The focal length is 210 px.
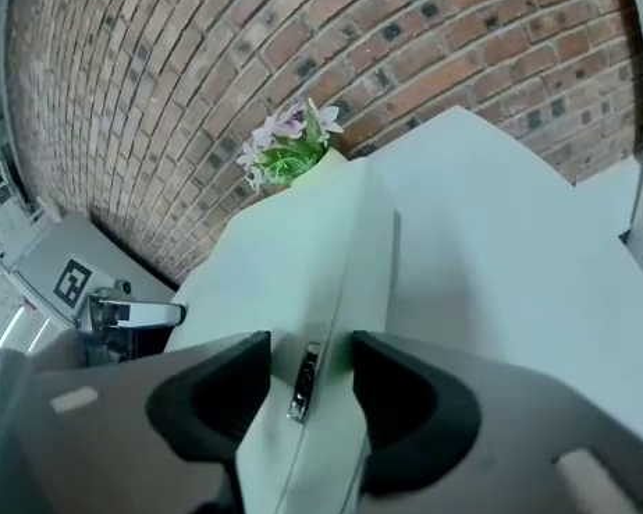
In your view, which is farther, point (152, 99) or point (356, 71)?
point (152, 99)

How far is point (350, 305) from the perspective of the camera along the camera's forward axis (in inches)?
4.73

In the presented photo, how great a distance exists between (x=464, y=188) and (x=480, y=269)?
10.5cm

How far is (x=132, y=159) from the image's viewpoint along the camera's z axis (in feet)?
1.74

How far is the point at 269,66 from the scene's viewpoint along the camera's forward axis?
31.7cm

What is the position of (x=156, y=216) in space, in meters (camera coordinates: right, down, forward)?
(-0.704, -0.155, 0.741)

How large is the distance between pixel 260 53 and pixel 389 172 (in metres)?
0.35

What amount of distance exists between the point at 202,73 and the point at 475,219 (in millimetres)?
584

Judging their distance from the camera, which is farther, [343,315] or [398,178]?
[398,178]

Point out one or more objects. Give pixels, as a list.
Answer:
- thin slab [309,248]

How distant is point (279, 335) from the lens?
4.76 inches

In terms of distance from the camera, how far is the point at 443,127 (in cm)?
29.6

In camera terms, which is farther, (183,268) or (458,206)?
(183,268)

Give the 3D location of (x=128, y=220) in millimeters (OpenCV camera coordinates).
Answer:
(-964, -152, 809)

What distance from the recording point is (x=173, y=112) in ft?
1.32

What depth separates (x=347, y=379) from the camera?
0.11 metres

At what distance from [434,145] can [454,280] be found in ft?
0.78

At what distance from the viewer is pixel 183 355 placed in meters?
0.07
